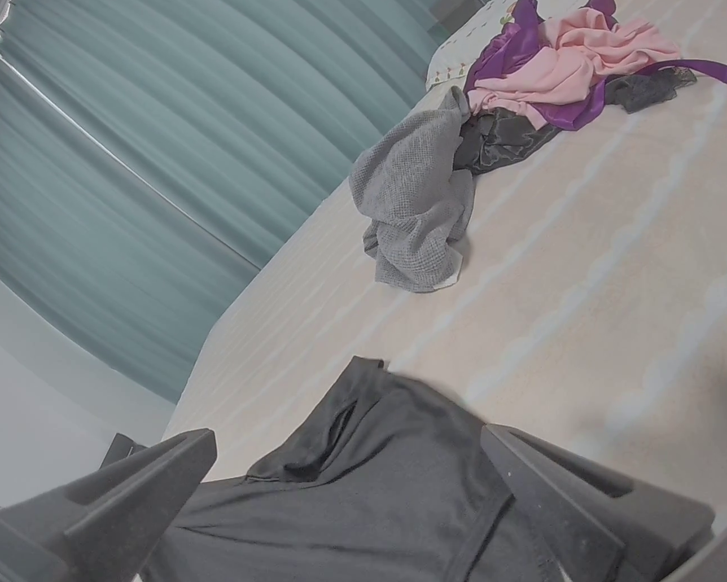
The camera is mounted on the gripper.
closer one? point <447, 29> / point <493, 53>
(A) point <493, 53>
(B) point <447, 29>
(A) point <493, 53>
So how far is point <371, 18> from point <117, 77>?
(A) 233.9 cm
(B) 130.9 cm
(B) 130.9 cm
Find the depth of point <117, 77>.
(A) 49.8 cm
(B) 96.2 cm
(B) 96.2 cm
